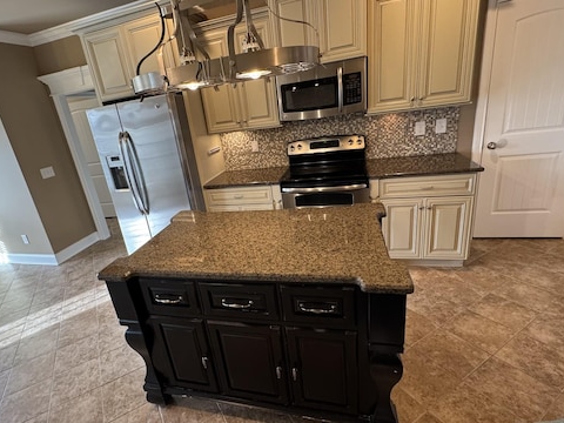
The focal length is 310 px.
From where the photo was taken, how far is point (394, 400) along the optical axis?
174 centimetres

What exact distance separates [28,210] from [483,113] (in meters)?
4.93

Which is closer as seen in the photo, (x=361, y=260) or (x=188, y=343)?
(x=361, y=260)

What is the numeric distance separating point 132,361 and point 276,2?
295 cm

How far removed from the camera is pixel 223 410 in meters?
1.70

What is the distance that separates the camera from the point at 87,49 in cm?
276

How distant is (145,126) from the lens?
8.83 feet

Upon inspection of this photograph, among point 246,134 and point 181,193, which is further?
point 246,134

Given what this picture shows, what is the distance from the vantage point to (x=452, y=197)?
2624mm

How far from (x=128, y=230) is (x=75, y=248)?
4.33ft

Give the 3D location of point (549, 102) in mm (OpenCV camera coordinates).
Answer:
(2253, -929, 2930)

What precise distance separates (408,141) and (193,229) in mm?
2319

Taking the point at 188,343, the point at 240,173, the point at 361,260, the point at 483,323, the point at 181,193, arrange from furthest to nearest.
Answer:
the point at 240,173, the point at 181,193, the point at 483,323, the point at 188,343, the point at 361,260

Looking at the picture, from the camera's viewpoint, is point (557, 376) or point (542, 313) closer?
point (557, 376)

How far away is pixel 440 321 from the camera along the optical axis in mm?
2292

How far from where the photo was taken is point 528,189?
317 cm

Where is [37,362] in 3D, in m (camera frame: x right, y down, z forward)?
(-1.81, 1.12, 2.10)

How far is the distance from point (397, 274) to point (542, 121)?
9.11ft

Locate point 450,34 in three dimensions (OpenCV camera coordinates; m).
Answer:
(1.25, -1.33, 2.50)

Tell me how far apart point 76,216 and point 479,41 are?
484cm

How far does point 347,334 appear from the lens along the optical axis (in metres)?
1.30

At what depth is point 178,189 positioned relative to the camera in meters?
2.82

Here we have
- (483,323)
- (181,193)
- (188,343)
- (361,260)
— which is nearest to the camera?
(361,260)
